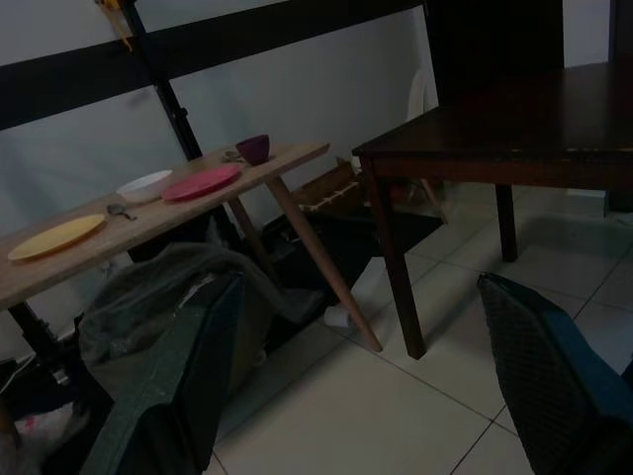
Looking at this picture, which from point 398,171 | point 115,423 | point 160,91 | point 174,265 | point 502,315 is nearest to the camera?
point 115,423

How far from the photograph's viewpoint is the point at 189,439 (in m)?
0.072

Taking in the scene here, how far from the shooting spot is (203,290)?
10.2 cm

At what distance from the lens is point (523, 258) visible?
4.497 feet

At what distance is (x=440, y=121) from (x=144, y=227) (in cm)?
69.8

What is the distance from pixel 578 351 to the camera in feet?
0.244

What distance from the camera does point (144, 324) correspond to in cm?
97.4

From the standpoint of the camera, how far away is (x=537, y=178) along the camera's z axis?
0.645 metres

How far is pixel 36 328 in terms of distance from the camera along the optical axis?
1449 millimetres

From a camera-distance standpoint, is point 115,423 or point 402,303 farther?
point 402,303

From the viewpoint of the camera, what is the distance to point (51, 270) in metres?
0.713

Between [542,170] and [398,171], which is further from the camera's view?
[398,171]

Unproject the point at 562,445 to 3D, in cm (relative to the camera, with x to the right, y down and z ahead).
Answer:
(4.5, 4.0, 7.4)

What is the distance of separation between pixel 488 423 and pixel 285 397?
1.738ft

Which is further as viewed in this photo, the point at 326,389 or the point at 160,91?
the point at 160,91

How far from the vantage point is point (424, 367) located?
3.536 feet

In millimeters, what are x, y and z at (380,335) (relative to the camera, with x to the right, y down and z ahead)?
(195, 324, 1237)

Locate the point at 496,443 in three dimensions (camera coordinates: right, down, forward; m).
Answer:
(0.380, 0.452, 0.847)

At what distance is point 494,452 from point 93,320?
1.000 meters

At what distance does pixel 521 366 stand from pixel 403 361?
1.102 m

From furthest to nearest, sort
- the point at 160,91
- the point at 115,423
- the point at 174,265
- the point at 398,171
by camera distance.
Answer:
the point at 160,91 > the point at 174,265 > the point at 398,171 > the point at 115,423

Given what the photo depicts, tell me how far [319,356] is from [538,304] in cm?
120.8

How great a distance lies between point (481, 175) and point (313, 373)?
75.6 cm
